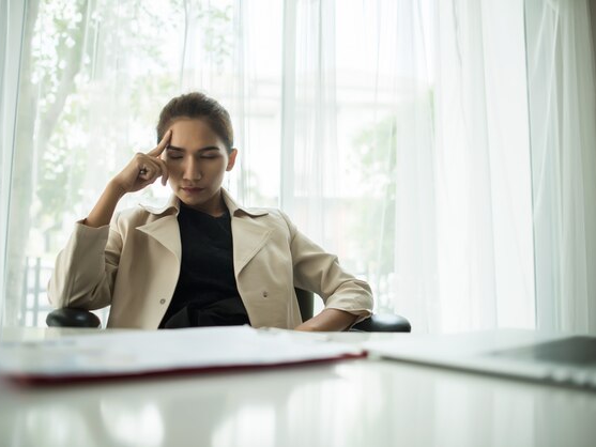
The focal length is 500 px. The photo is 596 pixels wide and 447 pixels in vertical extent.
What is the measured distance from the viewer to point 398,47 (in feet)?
8.27

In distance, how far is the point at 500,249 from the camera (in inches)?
105

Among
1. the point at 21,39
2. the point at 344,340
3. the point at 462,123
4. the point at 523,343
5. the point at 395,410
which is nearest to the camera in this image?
the point at 395,410

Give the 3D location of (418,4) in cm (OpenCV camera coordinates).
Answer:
(61, -110, 254)

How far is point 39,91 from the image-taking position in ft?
7.05

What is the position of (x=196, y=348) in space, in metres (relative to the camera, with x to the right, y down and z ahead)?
(-0.10, 0.12, 0.50)

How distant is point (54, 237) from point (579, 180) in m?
2.61

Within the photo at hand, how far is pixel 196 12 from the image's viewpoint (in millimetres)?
2250

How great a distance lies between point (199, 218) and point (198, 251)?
152mm

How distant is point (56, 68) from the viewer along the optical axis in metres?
2.17

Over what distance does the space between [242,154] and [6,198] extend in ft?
3.32

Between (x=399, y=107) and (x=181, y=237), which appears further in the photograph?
(x=399, y=107)

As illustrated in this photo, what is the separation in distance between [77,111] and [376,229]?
1469 mm

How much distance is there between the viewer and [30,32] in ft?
7.11

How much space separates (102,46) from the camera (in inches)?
85.3

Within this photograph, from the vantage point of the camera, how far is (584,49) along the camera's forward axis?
2.76 metres

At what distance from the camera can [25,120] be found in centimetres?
213

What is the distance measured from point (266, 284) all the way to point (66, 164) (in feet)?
4.18

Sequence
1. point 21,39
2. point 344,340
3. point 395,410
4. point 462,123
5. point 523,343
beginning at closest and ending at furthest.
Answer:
1. point 395,410
2. point 523,343
3. point 344,340
4. point 21,39
5. point 462,123

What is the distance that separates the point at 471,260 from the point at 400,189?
497mm

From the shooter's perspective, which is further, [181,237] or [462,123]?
[462,123]

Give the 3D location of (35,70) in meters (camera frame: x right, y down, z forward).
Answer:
(-1.14, -0.67, 2.15)

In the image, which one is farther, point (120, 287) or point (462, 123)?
point (462, 123)
